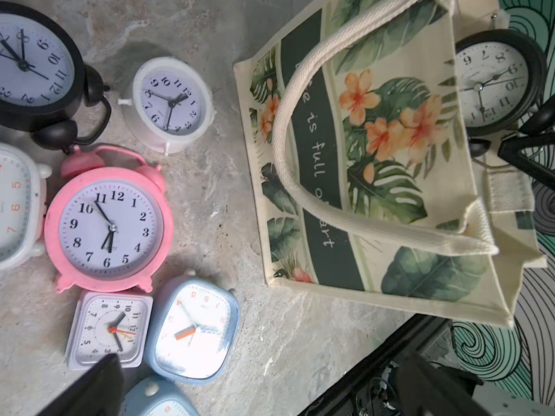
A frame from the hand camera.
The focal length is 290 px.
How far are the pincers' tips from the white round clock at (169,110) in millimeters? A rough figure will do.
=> 275 millimetres
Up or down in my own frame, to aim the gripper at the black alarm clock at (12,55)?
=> up
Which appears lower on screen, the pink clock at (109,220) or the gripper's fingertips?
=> the gripper's fingertips
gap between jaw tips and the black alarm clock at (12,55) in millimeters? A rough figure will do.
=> 295 millimetres
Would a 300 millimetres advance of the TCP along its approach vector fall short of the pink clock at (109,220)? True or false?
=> false
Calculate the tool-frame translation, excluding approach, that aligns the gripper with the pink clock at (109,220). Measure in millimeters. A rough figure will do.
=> left: 142 millimetres, down: 50 millimetres
